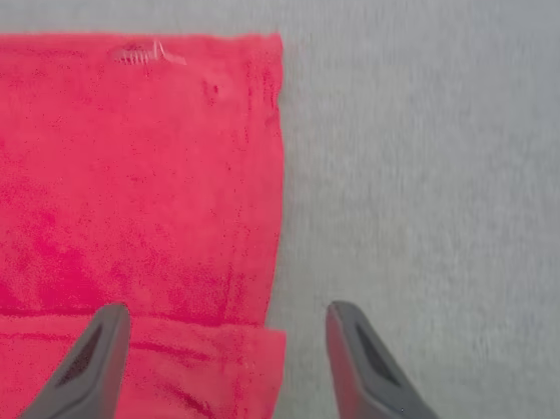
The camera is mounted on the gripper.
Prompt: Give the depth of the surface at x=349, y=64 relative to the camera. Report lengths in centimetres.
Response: Approximately 27.0 centimetres.

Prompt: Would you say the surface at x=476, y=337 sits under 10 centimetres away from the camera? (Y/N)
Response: N.

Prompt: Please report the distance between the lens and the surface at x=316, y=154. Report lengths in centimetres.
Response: Approximately 24.1 centimetres.

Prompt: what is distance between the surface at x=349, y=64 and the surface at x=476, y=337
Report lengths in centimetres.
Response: Approximately 14.9 centimetres.

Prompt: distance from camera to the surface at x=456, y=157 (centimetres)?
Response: Approximately 25.1 centimetres.

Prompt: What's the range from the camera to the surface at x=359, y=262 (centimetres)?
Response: Approximately 22.0 centimetres.

